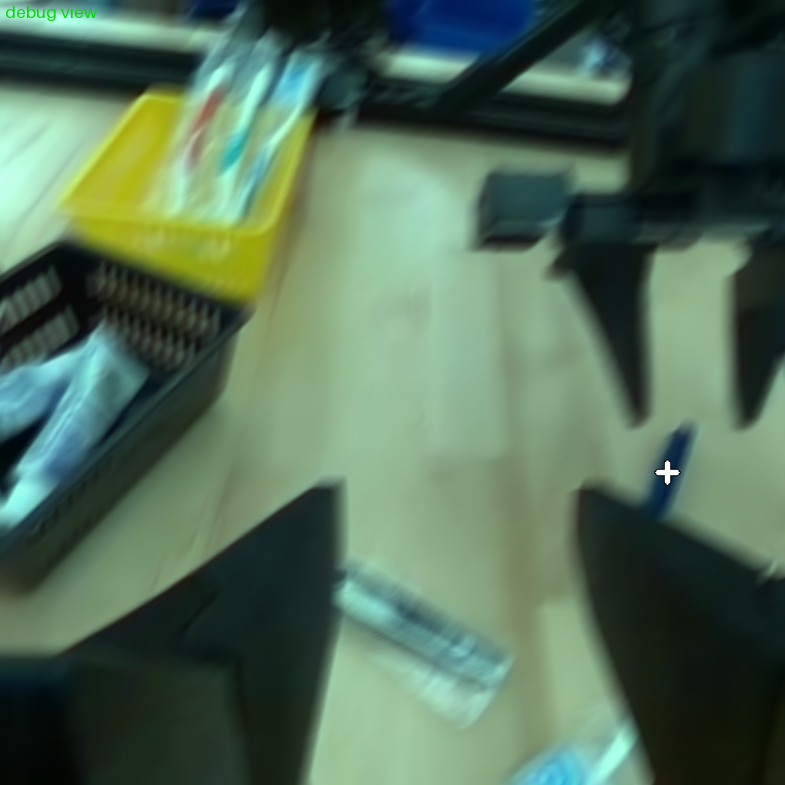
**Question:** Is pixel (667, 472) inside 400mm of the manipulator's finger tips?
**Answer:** Yes

